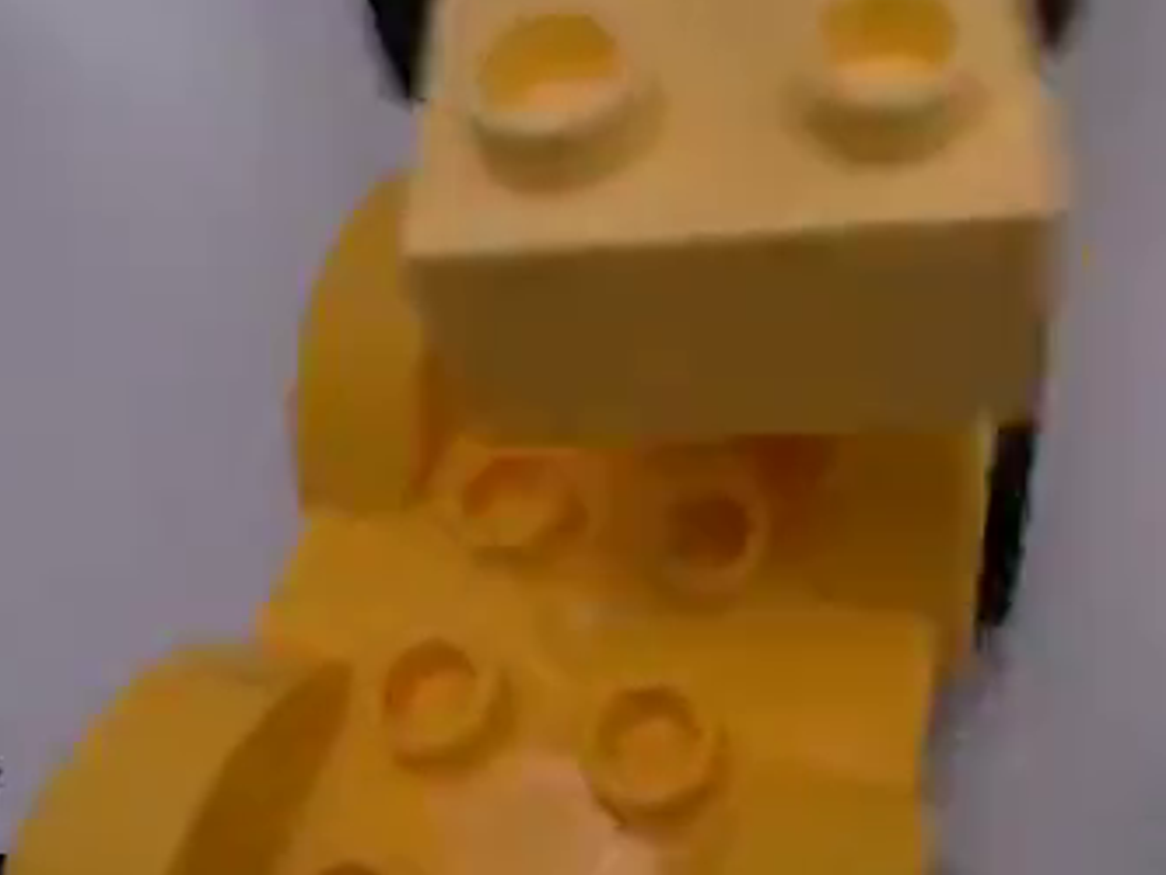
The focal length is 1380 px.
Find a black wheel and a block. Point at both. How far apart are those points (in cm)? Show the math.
Black wheel: pixel (1010, 530), depth ≈ 10.7 cm
Block: pixel (740, 180), depth ≈ 6.6 cm
Difference across the image ≈ 3.4 cm
Depth difference = 10.7 − 6.6 = 4.1 cm
Distance = √(difference across the image² + depth difference²) = √(3.4² + 4.1²) = 5.3 cm
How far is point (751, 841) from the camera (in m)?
0.074
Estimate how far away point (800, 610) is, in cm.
9.0
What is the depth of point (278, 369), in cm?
14.8
